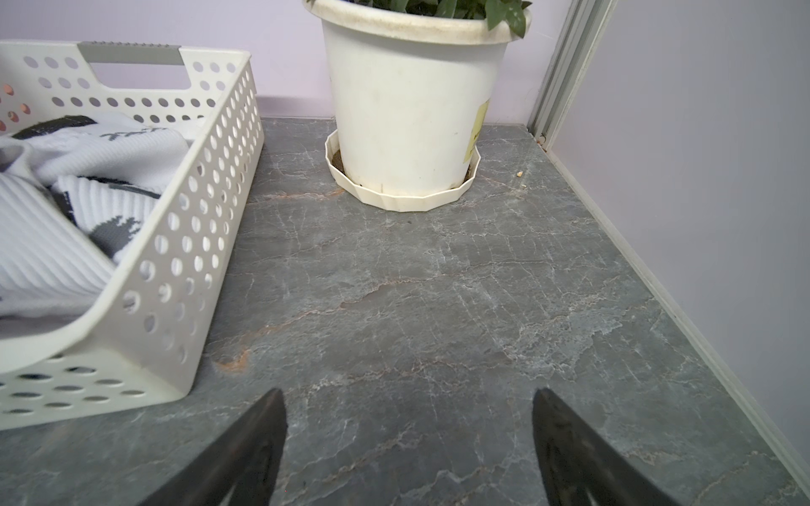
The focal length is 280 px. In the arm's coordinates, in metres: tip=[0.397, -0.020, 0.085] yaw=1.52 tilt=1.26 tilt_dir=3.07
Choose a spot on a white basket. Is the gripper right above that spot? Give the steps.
White basket: at (119, 361)
Going straight down, the gripper lands at: (400, 458)
Offset right in the image: about -0.117 m
Offset up in the image: about 0.019 m
Image right, in the arm's axes = (cos(yaw), sin(yaw)) = (cos(1.52), sin(1.52)) = (0.051, 0.999)
Image up, in the arm's axes = (-sin(yaw), cos(yaw)) = (-0.999, 0.051)
Move = offset right * image right + offset up * image up = -0.117 * (0.051, 0.999) + 0.019 * (-0.999, 0.051) = (-0.025, -0.116) m
New position = tip + move = (0.397, -0.020) + (-0.025, -0.116) = (0.372, -0.136) m
Distance to move = sqrt((-0.025)^2 + (-0.116)^2) = 0.119 m
Lined up (within 0.02 m)? 0.119 >= 0.02, so no
